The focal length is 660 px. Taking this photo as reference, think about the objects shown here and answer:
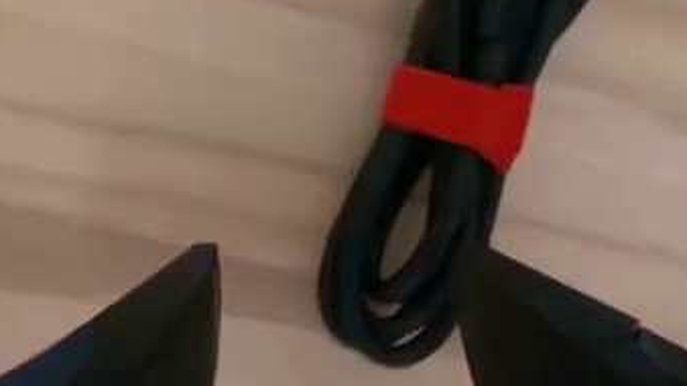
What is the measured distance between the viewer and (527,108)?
14.9 centimetres

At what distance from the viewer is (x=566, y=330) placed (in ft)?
0.256

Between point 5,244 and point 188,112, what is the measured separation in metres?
0.059

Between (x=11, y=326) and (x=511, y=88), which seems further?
(x=11, y=326)

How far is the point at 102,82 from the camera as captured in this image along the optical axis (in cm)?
16.1

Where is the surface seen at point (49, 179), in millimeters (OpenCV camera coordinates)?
(-76, -3, 164)

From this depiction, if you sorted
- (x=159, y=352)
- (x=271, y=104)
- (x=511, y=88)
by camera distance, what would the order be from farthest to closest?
1. (x=271, y=104)
2. (x=511, y=88)
3. (x=159, y=352)

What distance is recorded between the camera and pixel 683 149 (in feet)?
0.584

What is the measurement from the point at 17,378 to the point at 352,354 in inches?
4.98

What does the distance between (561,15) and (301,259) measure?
0.086 meters

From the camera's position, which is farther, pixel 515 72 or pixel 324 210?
pixel 324 210

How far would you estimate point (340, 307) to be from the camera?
0.515 ft

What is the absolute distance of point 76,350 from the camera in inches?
2.61

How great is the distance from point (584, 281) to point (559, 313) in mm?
107

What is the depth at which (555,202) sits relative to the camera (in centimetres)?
17.8

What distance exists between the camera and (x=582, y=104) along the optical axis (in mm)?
173

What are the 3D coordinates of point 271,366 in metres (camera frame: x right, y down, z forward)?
(-0.020, 0.046, 0.179)

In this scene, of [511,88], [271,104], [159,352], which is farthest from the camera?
[271,104]

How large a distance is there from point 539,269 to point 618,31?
64 mm

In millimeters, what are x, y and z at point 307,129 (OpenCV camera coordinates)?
(-9, -16, 168)

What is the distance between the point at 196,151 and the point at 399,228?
0.182ft

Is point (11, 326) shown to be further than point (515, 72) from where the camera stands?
Yes

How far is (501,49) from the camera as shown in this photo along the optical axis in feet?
0.478
